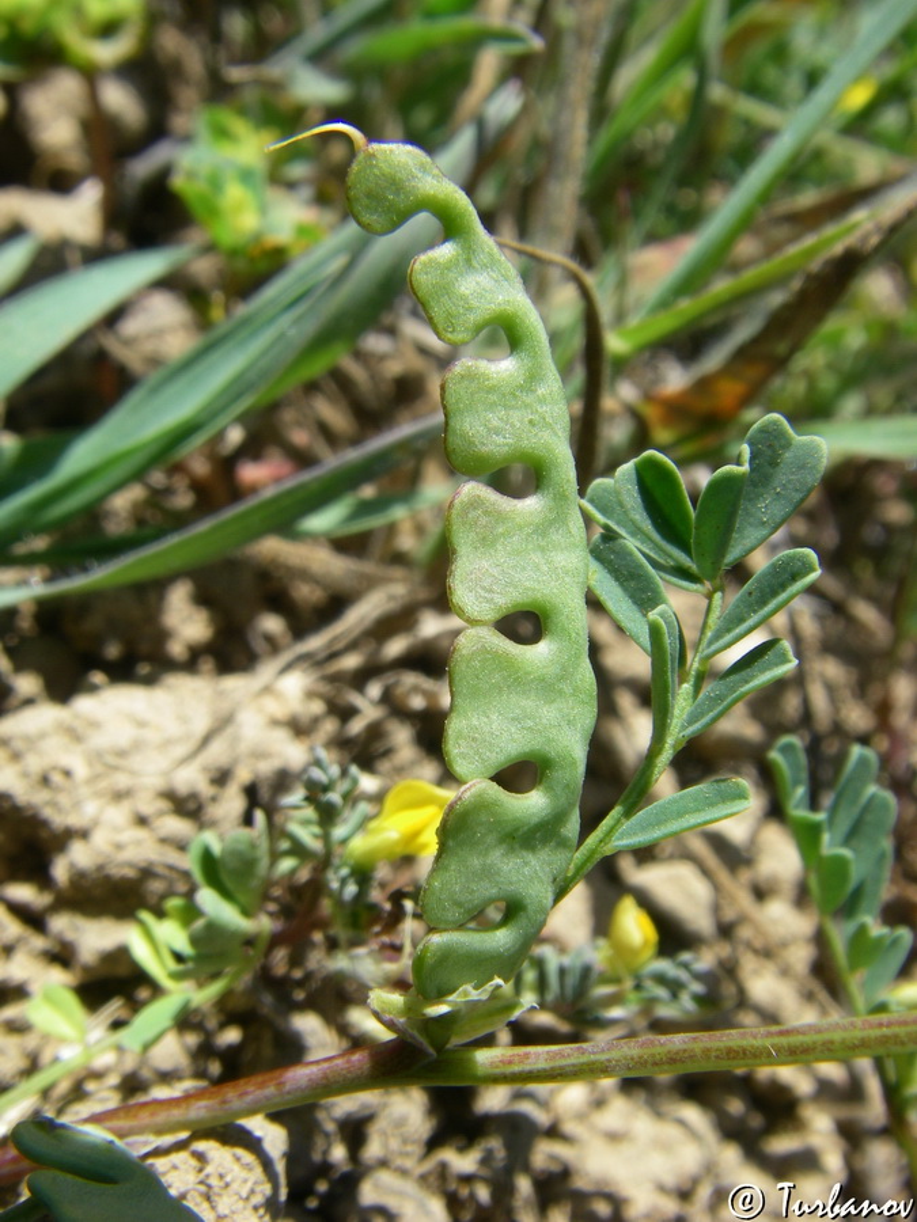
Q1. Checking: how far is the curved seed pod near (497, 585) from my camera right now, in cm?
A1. 6.0 cm

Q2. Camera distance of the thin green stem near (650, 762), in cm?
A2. 6.4 cm

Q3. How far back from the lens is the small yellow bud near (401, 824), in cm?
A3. 7.2 cm

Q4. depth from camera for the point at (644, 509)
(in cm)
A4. 6.6 cm

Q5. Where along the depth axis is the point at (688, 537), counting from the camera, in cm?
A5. 6.6 cm

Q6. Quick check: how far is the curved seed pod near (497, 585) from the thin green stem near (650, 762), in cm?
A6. 1.0 cm

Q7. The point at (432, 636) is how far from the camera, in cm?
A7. 9.2 cm

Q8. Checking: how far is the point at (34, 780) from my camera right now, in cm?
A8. 8.0 cm

